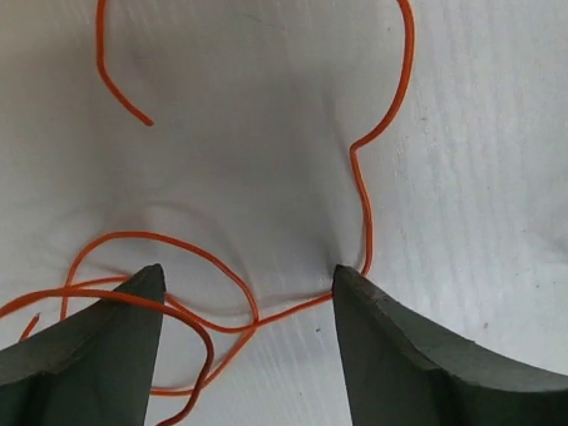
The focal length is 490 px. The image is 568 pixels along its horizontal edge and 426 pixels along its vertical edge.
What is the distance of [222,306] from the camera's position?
0.158 meters

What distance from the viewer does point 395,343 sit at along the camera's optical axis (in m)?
0.088

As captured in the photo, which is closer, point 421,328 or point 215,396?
point 421,328

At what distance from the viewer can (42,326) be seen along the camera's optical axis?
6.49 inches

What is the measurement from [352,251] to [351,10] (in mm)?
66

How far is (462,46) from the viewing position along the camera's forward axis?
0.116 meters

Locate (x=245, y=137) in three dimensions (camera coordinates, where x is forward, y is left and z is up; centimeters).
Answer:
(12.9, 1.0, 2.0)

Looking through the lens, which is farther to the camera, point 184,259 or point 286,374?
point 286,374

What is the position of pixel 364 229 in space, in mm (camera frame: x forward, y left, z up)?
(142, -23, -5)

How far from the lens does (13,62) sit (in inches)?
4.72

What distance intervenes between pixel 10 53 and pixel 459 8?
108mm

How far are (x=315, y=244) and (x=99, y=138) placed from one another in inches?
2.65

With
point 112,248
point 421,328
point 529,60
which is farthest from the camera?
point 112,248

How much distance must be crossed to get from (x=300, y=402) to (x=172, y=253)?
0.077m

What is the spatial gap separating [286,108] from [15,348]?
8.1 centimetres

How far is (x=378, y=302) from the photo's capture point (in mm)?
112

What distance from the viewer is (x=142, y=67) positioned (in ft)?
0.394

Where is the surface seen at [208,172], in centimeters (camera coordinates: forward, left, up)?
(13.4, 2.1, 1.1)

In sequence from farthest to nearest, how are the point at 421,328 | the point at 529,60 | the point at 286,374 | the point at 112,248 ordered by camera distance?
the point at 286,374 > the point at 112,248 > the point at 529,60 > the point at 421,328

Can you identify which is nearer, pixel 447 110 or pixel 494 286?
pixel 447 110

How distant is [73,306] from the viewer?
0.522ft

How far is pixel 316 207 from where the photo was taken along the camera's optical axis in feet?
0.455

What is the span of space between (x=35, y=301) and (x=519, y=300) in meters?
0.155
